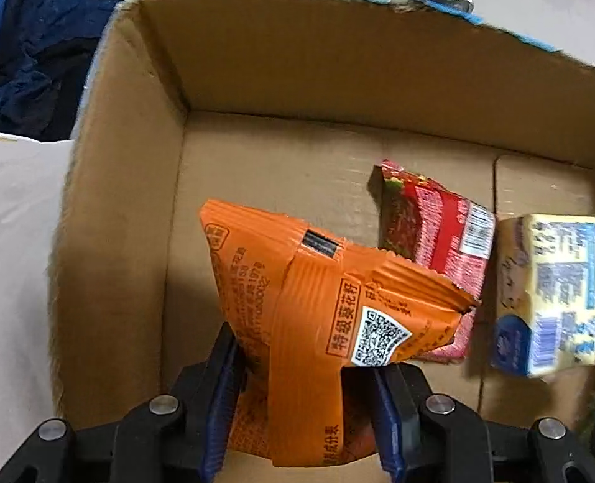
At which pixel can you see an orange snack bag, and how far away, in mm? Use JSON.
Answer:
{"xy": [320, 313], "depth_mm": 85}

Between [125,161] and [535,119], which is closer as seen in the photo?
[125,161]

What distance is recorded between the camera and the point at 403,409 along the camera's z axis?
0.244ft

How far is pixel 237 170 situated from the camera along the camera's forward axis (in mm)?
222

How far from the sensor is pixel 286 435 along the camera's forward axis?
88 mm

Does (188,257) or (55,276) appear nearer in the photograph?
(55,276)

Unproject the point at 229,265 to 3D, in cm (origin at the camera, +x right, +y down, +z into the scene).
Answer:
(-1.7, 0.6, 9.2)

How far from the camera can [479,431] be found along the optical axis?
0.209 feet

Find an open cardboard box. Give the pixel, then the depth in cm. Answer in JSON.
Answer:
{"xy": [122, 156], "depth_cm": 14.3}

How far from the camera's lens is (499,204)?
0.758ft

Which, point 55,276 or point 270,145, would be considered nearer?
point 55,276

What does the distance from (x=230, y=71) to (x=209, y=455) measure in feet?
0.553

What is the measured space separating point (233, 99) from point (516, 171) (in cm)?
19.5

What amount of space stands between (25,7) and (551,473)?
77.5 cm

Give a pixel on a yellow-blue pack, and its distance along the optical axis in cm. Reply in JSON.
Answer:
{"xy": [551, 299], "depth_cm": 18.0}

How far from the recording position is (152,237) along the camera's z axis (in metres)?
0.186

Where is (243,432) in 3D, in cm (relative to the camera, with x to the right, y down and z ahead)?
(-1.5, 5.5, 9.9)

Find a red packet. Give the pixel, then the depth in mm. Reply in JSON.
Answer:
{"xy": [438, 237], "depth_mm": 198}

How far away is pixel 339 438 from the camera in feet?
0.285

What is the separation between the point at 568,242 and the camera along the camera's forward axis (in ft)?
0.596

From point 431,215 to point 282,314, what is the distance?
14.0cm
